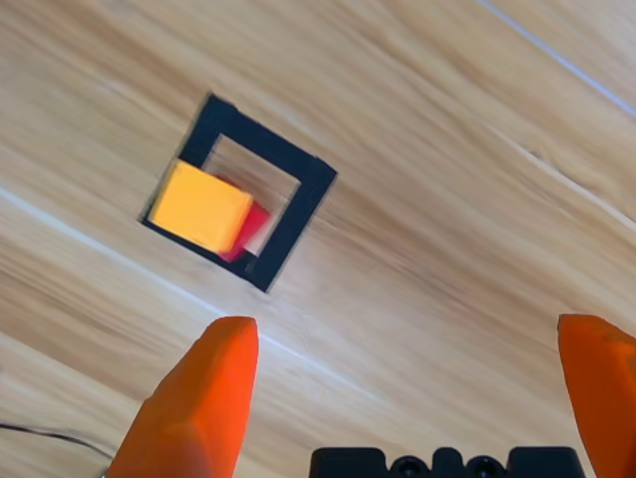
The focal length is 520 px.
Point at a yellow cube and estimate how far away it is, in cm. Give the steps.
Location: (199, 207)
Endpoints: (162, 190), (239, 226)
Apparent size = √((239 − 162)² + (226 − 190)²) = 85 px
True size ≈ 4.6 cm
Distance = focal length × true size ÷ apparent size = 520 × 4.6 ÷ 85 = 28.1 cm
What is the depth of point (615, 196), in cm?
39.9
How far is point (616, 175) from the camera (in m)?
0.40
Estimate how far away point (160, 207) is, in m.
0.29
